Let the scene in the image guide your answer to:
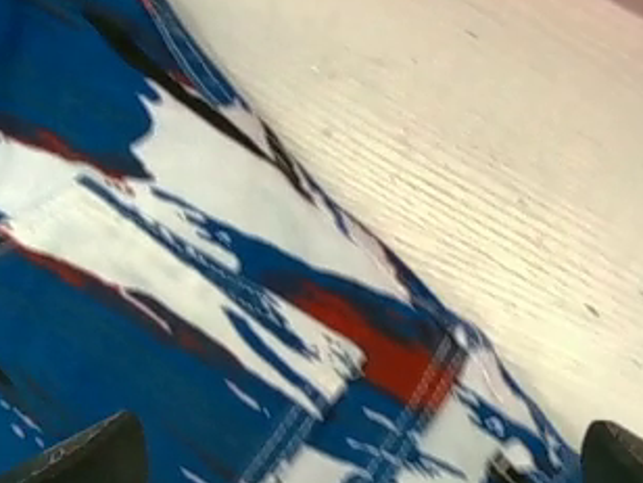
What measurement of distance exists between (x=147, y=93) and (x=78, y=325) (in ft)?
0.304

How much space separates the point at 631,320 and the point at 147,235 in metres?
0.193

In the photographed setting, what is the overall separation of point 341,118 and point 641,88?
4.72 inches

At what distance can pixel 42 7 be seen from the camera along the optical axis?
1.075 ft

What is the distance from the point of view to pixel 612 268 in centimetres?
31.9

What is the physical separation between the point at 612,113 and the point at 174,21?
17.5 cm

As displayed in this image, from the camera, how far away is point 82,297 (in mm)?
328

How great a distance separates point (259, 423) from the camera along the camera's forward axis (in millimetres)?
311

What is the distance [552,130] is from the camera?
1.070 feet

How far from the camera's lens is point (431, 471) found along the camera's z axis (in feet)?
0.977

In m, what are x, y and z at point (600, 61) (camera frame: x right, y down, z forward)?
(0.111, -0.071, 0.326)

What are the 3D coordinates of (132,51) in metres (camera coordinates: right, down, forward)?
(-0.069, -0.069, 0.323)

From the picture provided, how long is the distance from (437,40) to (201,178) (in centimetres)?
10.8

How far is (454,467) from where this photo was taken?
0.295 m

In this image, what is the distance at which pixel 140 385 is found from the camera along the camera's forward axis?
32.1cm

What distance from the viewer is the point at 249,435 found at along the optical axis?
1.020 feet

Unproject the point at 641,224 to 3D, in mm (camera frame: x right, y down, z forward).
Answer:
(128, -7, 320)

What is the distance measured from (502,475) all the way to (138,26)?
21.4 cm
